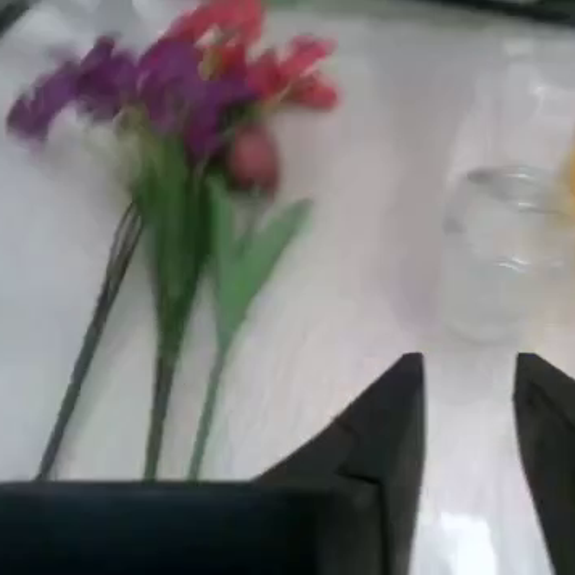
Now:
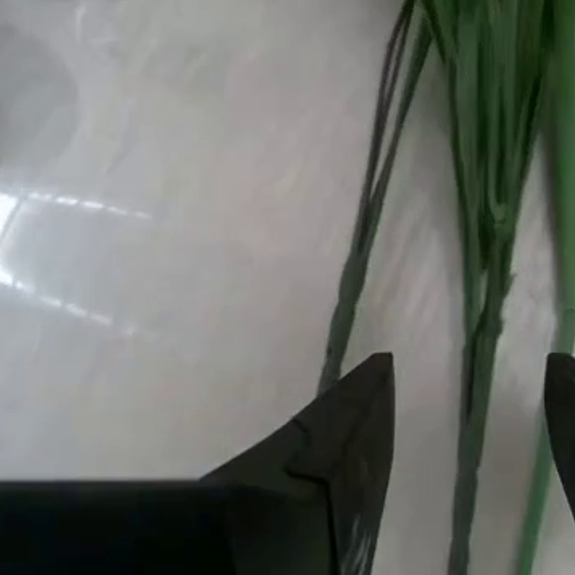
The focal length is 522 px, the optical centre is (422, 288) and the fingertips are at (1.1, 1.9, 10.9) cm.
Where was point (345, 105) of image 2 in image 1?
[85, 247]
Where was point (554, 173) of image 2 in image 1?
[217, 281]
